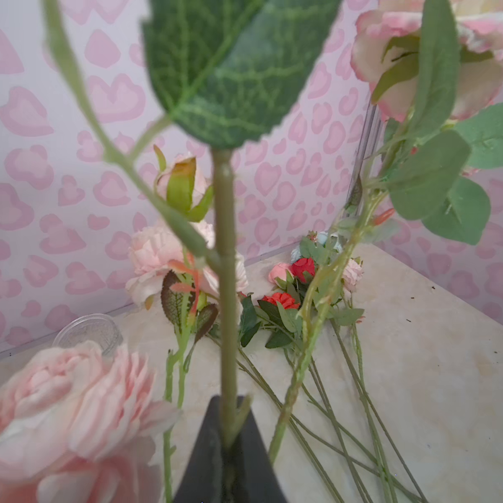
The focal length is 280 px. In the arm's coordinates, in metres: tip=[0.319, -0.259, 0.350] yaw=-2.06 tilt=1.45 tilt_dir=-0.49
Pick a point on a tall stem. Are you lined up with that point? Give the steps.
Tall stem: pixel (227, 359)
Going straight down, the gripper lands at: (224, 414)
Gap right in the image ≈ 0.001 m
Gap up in the image ≈ -0.005 m (measured in the arm's xy plane; from this camera angle, the point appears above the landing spot)
Image right, in the arm's axes = (cos(yaw), sin(yaw)) = (cos(-2.06), sin(-2.06)) = (-0.470, -0.883)
Image up, in the arm's axes = (-sin(yaw), cos(yaw)) = (0.883, -0.470)
Move = gap right * image right + gap up * image up = 0.001 * (-0.470, -0.883) + (-0.005) * (0.883, -0.470) = (-0.005, 0.001) m
Goal = tip + move = (0.319, -0.259) + (-0.005, 0.001) = (0.314, -0.258) m
Distance to move = sqrt((-0.005)^2 + 0.001^2) = 0.005 m
Lined up (within 0.02 m)? 0.005 < 0.02, so yes
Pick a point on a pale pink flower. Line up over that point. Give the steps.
Pale pink flower: pixel (57, 441)
Going straight down, the gripper lands at: (224, 414)
Gap right in the image ≈ -0.050 m
Gap up in the image ≈ -0.008 m
Image right, in the arm's axes = (cos(yaw), sin(yaw)) = (cos(-2.06), sin(-2.06)) = (-0.470, -0.883)
Image up, in the arm's axes = (-sin(yaw), cos(yaw)) = (0.883, -0.470)
Move = gap right * image right + gap up * image up = -0.050 * (-0.470, -0.883) + (-0.008) * (0.883, -0.470) = (0.016, 0.048) m
Goal = tip + move = (0.319, -0.259) + (0.016, 0.048) = (0.335, -0.211) m
Distance to move = sqrt(0.016^2 + 0.048^2) = 0.051 m
Lined up to begin with (within 0.02 m)? 0.051 >= 0.02, so no
